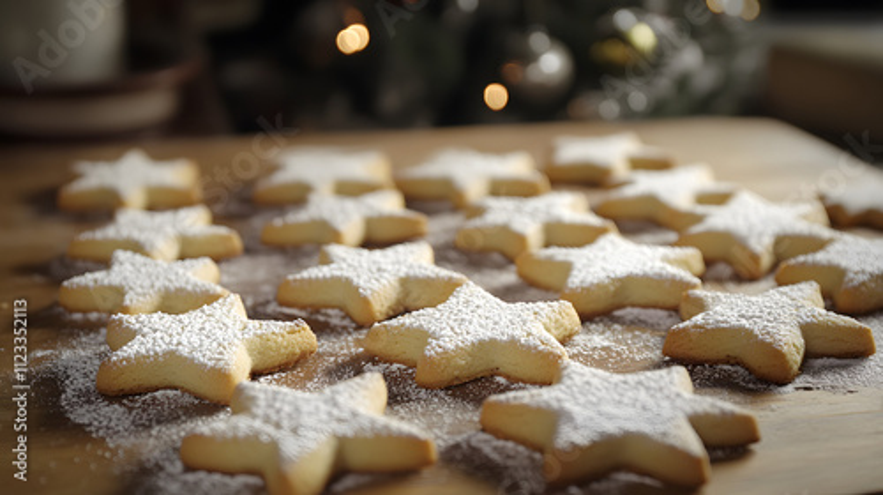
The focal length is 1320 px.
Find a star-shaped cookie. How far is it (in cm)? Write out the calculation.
Position in the image: (618, 423)
Endpoints: (481, 416), (756, 430)
Size in pixels = sqrt((756 - 481)^2 + (430 - 416)^2) = 275 px
Physical size ≈ 6.8 cm
Distance = focal length * physical size / size in pixels = 1320 * 6.8 / 275 = 32.6 cm
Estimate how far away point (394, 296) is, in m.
0.404
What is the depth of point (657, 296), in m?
0.406
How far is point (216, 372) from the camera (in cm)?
34.7
